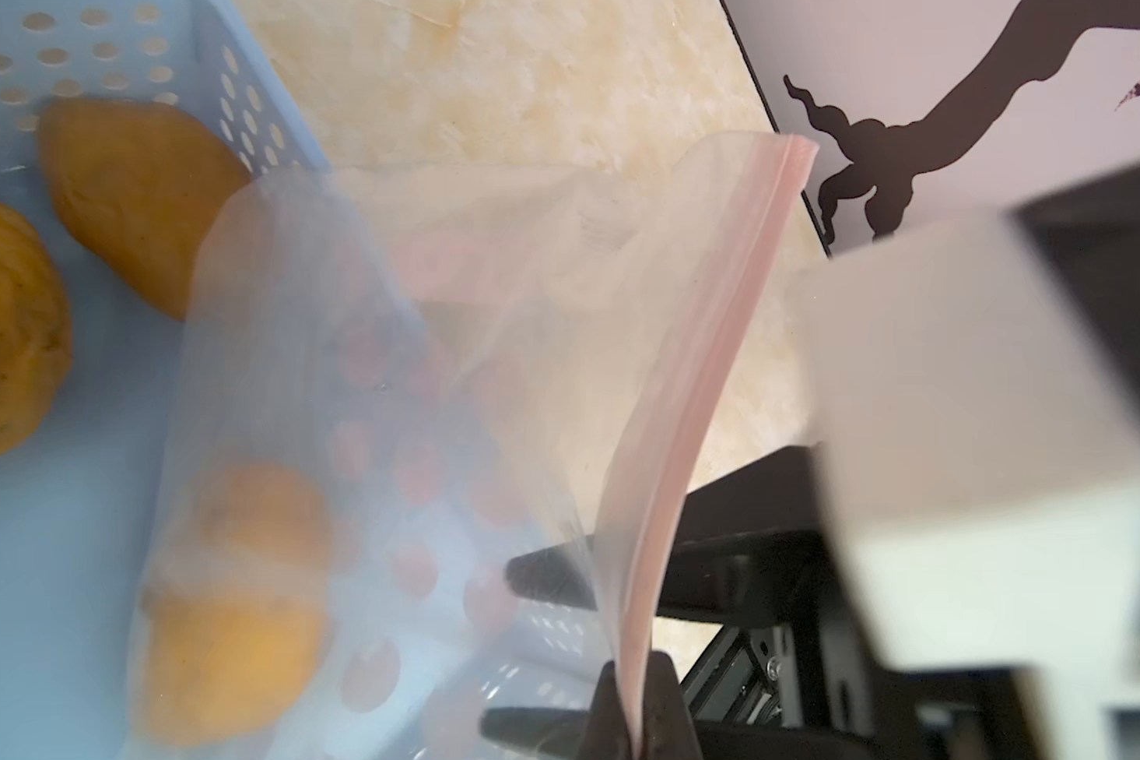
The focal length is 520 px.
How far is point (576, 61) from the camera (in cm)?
39.6
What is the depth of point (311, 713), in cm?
23.3
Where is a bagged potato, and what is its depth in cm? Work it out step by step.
Location: (143, 175)
Opposite edges: (95, 253), (166, 105)
Size in the image = √((166 - 95)² + (253 - 105)²) = 164 px
Actual size ≈ 5.9 cm
Depth = focal length · actual size / size in the image = 520 · 5.9 / 164 = 18.7 cm
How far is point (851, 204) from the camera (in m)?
0.592
